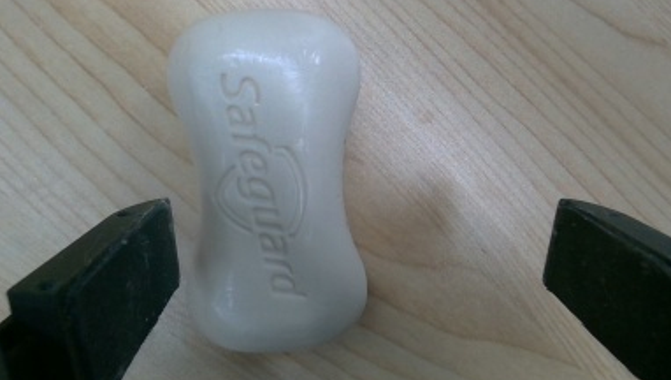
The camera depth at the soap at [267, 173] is 9.3 centimetres.
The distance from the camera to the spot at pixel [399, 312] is 13.1 centimetres.
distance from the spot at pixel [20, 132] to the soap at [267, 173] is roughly 8.8 centimetres
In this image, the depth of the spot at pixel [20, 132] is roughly 11.8 centimetres.
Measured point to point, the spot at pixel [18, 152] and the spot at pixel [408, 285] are 13.3 centimetres apart.
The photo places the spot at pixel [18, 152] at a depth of 11.8 centimetres.
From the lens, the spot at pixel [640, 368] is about 6.9 centimetres away.
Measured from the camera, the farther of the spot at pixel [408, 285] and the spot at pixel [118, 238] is the spot at pixel [408, 285].
